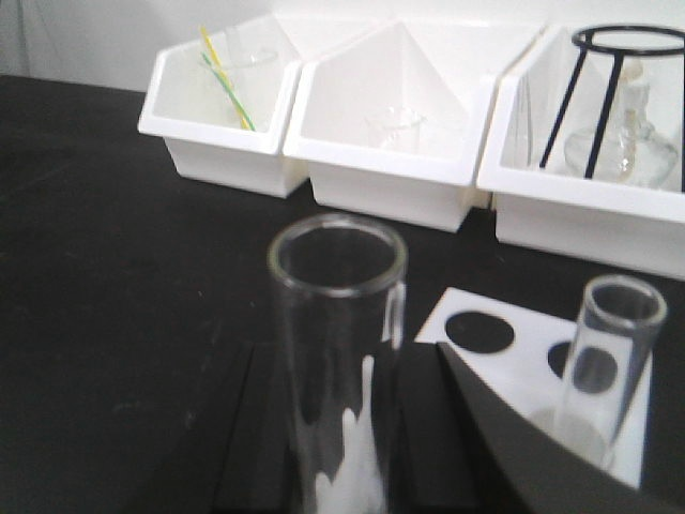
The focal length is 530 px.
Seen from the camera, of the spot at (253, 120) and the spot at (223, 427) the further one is the spot at (253, 120).
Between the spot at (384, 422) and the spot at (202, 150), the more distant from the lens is the spot at (202, 150).
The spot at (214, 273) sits 15.3 inches from the camera.
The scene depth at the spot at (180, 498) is 2.7 inches.
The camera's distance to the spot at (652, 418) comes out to 10.4 inches.
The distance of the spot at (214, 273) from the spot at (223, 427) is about 12.4 inches.
